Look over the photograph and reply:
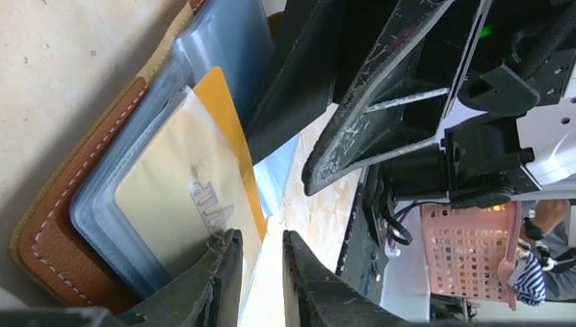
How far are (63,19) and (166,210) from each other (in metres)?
0.055

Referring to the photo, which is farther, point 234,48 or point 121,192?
point 234,48

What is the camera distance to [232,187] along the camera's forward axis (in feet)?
0.477

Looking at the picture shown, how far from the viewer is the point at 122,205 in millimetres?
96

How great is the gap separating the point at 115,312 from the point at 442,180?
403mm

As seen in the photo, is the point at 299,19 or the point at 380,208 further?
the point at 380,208

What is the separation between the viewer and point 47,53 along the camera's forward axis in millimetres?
97

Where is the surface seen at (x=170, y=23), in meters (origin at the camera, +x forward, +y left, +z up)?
(0.145, 0.041, 0.049)

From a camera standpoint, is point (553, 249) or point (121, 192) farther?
point (553, 249)

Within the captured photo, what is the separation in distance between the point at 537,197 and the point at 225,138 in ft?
2.917

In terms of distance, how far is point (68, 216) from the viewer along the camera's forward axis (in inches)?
3.50

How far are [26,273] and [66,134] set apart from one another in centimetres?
3.5

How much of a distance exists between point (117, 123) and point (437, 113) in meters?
0.133

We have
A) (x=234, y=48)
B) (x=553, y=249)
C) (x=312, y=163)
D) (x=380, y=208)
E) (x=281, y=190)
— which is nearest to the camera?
(x=312, y=163)

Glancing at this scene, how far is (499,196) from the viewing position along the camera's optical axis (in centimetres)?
41.4

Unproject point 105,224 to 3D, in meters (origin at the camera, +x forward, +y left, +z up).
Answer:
(0.092, 0.042, -0.014)

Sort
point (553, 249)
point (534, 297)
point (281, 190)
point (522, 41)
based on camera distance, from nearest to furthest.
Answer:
1. point (281, 190)
2. point (522, 41)
3. point (534, 297)
4. point (553, 249)

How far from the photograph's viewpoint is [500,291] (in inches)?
35.06

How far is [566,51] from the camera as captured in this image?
0.848 feet

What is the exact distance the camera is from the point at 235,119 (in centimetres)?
14.4

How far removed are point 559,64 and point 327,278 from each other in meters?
0.245

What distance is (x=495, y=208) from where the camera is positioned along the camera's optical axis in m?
0.845

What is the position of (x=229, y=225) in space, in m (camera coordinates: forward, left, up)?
(0.146, 0.021, -0.022)
